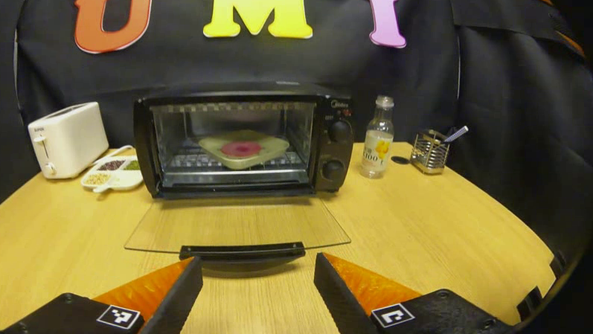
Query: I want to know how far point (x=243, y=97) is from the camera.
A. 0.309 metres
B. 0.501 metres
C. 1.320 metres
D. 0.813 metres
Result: A
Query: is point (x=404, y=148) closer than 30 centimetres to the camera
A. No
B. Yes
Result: A
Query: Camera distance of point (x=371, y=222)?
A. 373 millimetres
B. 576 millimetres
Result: A
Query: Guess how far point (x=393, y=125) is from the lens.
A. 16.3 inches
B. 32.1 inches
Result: B
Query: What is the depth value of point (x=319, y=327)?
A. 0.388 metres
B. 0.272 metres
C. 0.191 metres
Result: C
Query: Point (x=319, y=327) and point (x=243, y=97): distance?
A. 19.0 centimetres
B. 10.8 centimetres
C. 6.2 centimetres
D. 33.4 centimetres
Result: D
